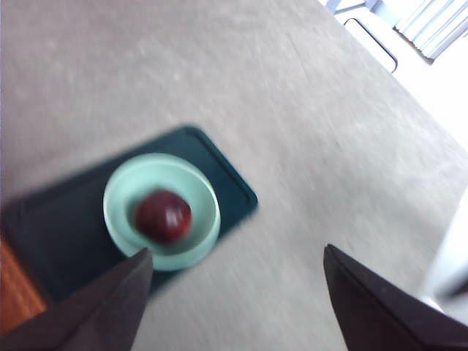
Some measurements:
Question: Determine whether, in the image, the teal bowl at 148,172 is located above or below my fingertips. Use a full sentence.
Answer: In the image, the teal bowl at 148,172 is above the fingertips.

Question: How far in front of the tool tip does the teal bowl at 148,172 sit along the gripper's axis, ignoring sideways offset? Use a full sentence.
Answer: The remaining forward travel before the fingers are even with the teal bowl at 148,172 is 26.0cm.

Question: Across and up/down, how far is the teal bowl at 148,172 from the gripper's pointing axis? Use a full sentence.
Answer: Aligning the claw with the teal bowl at 148,172 in the gripper's own frame takes 10.7cm to the left and 6.1cm down.

